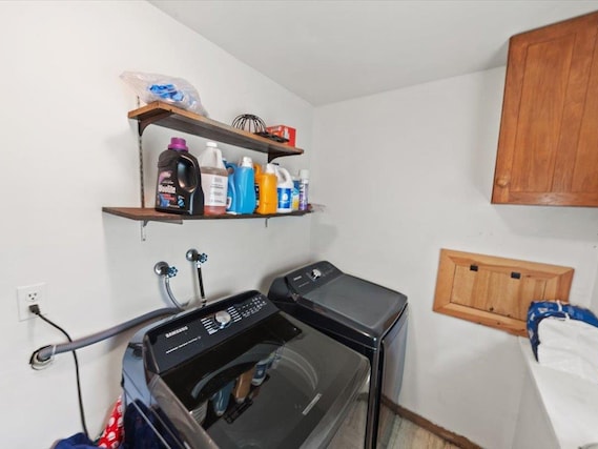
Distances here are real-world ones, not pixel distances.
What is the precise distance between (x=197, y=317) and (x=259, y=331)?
274 millimetres

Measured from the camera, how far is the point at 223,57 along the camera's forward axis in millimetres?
1386

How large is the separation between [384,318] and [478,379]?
903 millimetres

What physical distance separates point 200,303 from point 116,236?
1.90ft

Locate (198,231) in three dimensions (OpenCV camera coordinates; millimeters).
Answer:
(-558, 41, 1350)

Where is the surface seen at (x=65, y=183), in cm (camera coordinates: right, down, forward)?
(-85, -15, 87)

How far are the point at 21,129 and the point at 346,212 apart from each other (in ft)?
6.15

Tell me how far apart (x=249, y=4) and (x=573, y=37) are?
1365 millimetres

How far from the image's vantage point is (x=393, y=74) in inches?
64.2

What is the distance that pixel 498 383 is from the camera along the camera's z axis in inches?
64.5

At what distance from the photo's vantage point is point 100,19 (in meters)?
0.91

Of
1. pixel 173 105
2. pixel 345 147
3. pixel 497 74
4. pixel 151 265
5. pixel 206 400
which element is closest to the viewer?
pixel 206 400

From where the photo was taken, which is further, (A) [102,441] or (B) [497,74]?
(B) [497,74]

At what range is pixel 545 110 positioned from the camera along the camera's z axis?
1.19m

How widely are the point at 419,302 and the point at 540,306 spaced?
0.62m

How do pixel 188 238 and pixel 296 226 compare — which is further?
pixel 296 226

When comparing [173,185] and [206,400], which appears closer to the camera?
[206,400]

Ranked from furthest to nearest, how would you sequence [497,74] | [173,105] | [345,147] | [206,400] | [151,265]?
[345,147], [497,74], [151,265], [173,105], [206,400]

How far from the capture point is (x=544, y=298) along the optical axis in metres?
1.49

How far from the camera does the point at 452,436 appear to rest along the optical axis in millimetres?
1789

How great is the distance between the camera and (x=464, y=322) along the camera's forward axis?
67.4 inches

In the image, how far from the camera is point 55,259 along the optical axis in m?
0.87

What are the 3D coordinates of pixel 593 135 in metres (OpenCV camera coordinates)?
(1.21, -0.37, 1.11)
